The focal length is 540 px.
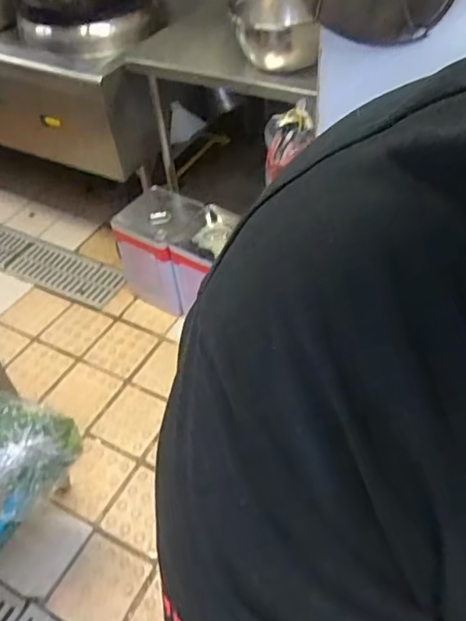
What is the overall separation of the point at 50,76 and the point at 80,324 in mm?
812

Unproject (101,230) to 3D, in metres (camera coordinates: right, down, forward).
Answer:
(-0.547, -0.341, 2.278)

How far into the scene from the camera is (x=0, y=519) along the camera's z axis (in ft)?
3.850

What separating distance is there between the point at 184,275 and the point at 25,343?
58.0 cm

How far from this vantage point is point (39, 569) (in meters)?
1.407

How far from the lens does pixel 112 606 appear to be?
1.341 m

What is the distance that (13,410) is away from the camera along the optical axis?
1.143m

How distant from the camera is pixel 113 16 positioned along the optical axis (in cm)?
170.9

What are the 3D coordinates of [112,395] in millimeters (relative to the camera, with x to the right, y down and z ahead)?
(-369, 255, 1727)

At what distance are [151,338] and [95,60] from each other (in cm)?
94.7

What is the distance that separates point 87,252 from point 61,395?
667mm

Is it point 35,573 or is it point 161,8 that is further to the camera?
point 161,8

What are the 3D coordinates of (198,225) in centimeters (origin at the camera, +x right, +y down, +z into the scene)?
(-10.9, -27.7, 173.0)

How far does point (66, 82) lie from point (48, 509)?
120.8 centimetres

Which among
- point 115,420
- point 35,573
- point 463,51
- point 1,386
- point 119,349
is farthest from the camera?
point 119,349

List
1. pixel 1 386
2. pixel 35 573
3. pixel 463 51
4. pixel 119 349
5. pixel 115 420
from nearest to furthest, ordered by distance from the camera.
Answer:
pixel 463 51, pixel 1 386, pixel 35 573, pixel 115 420, pixel 119 349

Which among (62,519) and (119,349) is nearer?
(62,519)

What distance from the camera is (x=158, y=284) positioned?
1.894m

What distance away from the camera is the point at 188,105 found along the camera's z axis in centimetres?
184.2

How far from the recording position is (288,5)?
141.1cm

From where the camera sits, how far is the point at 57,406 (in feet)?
5.666

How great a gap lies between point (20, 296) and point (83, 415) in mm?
601
